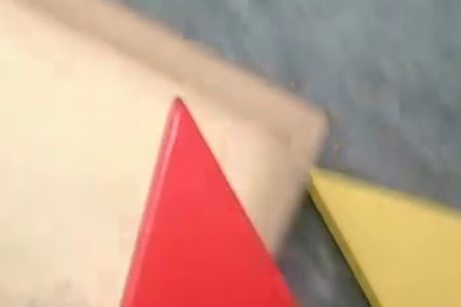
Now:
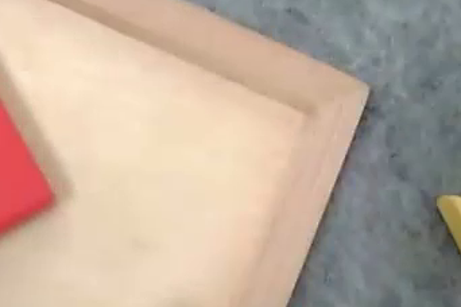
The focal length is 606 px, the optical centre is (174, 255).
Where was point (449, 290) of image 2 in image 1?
[318, 247]
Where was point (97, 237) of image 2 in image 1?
[37, 211]
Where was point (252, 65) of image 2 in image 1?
[155, 73]
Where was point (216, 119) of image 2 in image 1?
[129, 116]
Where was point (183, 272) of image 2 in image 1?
[106, 237]
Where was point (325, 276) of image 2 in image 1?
hidden
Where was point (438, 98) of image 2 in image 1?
[307, 97]
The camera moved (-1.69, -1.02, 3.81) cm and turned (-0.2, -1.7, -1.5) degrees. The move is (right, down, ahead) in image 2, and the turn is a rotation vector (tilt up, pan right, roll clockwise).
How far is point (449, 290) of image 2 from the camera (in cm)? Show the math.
Match in image 1: (318, 247)
Lens distortion: small
With the camera's turn undone = (318, 247) rotated by (0.2, 1.7, 1.5) degrees = (337, 249)
Disparity in x = 337 − 449 = -112 px
Pixels from centre = 337 − 174 = 163 px
Depth = (focal length × move right − pixels from centre × move ahead) ÷ disparity = (606 × (-1.69) − 163 × 3.81) ÷ (-112) = (-1024.14 − 621.03) ÷ (-112) = -1645.17 ÷ (-112) = 14.7 cm
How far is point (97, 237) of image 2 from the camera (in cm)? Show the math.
Match in image 1: (37, 211)
Lens distortion: small
With the camera's turn undone = (37, 211) rotated by (0.2, 1.7, 1.5) degrees = (57, 206)
Disparity in x = 57 − 97 = -40 px
Pixels from centre = 57 − 174 = -117 px
Depth = (focal length × move right − pixels from centre × move ahead) ÷ disparity = (606 × (-1.69) − (-117) × 3.81) ÷ (-40) = (-1024.14 − (-445.77)) ÷ (-40) = -578.37 ÷ (-40) = 14.5 cm
